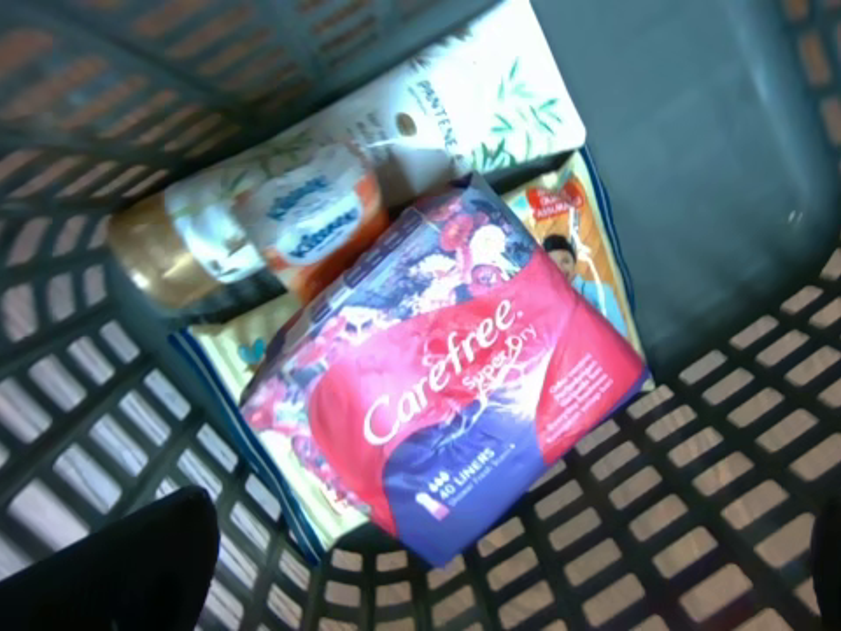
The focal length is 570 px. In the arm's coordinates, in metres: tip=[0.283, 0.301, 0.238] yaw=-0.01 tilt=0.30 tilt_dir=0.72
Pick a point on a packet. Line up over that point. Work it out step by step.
Packet: at (449, 368)
Where the gripper would land: (425, 319)
Gap right in the picture ~ 0.008 m
Gap up in the picture ~ -0.020 m
Picture right, in the arm's axes = (cos(yaw), sin(yaw)) = (cos(-0.01), sin(-0.01)) = (1.000, -0.010)
Picture up, in the arm's axes = (-sin(yaw), cos(yaw)) = (0.010, 1.000)
Move = gap right * picture right + gap up * picture up = 0.008 * (1.000, -0.010) + (-0.020) * (0.010, 1.000) = (0.008, -0.020) m
New position = tip + move = (0.283, 0.301) + (0.008, -0.020) = (0.291, 0.281) m
Distance to move = sqrt(0.008**2 + (-0.020)**2) = 0.022 m
Lined up before moving (within 0.02 m)? 0.022 >= 0.02, so no
